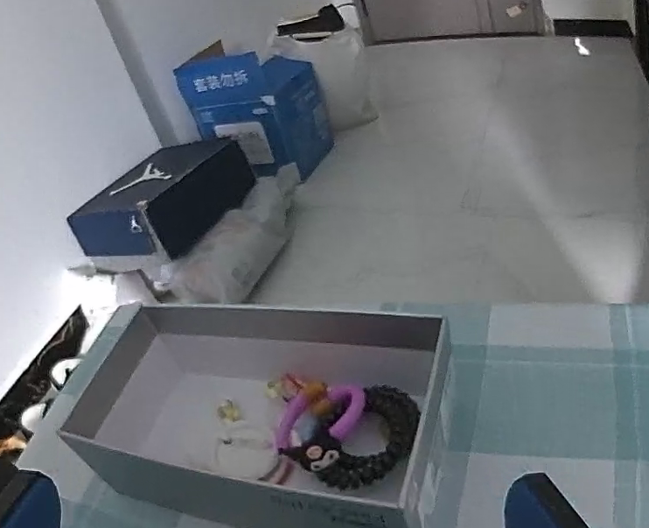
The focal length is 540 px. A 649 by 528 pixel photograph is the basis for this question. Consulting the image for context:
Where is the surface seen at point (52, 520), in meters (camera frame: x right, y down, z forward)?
(-0.055, 0.052, 0.091)

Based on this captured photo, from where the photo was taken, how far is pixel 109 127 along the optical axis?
1.187m

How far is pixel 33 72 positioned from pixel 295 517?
1.114 meters

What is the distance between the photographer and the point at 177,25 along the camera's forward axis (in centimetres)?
139.4

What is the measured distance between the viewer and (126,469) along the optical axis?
0.787 ft

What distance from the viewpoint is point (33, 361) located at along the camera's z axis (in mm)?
1004

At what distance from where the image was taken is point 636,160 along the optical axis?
116.9 centimetres

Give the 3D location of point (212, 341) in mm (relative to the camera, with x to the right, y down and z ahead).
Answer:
(-65, 45, 308)

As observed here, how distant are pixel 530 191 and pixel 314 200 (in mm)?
529

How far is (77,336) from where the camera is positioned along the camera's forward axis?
107.8cm

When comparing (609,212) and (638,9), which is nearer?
(609,212)

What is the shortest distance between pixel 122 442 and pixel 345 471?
0.453 feet

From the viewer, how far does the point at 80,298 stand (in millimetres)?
1084

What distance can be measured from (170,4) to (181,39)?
0.364ft

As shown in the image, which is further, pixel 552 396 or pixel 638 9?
pixel 638 9

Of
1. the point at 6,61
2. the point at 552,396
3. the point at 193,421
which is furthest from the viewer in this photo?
the point at 6,61

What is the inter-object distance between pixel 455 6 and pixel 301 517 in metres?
2.406

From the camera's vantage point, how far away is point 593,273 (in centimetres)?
92.0

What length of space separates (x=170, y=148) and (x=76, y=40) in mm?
365

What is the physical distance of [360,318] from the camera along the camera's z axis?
10.24 inches

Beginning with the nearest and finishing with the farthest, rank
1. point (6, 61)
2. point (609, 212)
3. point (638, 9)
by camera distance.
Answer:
point (6, 61) < point (609, 212) < point (638, 9)

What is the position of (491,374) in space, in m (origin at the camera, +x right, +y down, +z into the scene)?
(0.093, 0.059, 0.284)

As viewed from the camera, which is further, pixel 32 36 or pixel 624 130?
pixel 624 130
